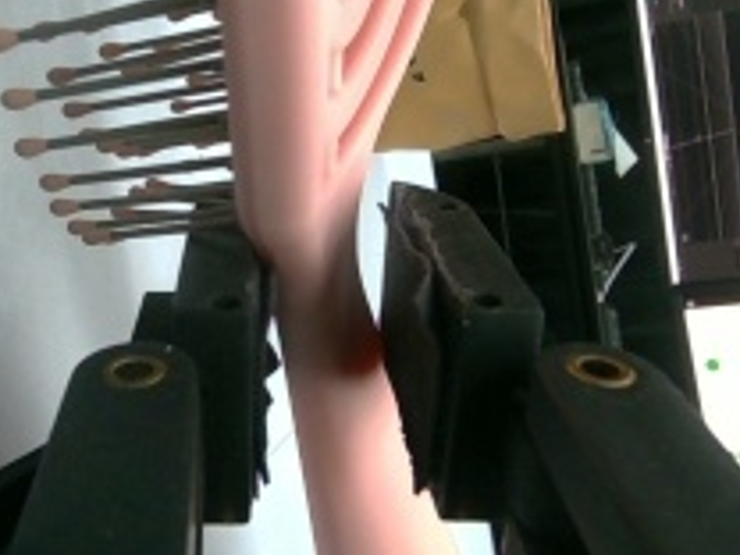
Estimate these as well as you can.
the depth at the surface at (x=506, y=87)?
approx. 23.5 cm

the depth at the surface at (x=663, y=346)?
approx. 171.6 cm

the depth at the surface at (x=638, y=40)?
approx. 166.5 cm

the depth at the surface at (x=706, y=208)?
approx. 167.3 cm

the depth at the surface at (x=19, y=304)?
approx. 11.5 cm

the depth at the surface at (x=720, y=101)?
approx. 164.5 cm

